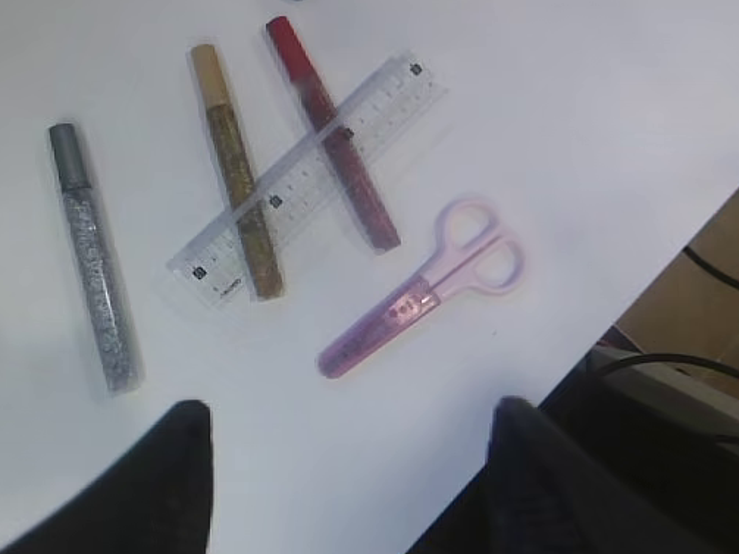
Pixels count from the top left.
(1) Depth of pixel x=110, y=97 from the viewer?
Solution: About 352 mm.
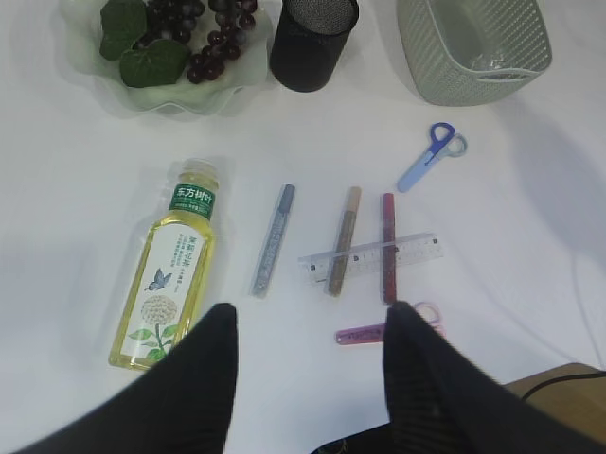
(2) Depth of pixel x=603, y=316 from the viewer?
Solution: About 567 mm.
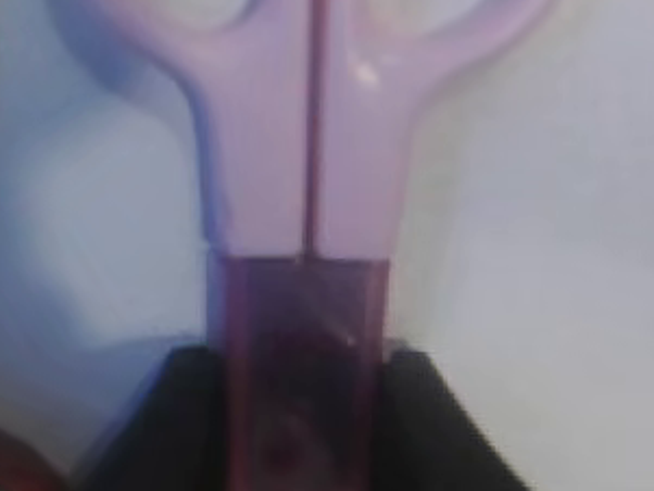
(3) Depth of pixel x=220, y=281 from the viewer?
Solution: About 107 mm.
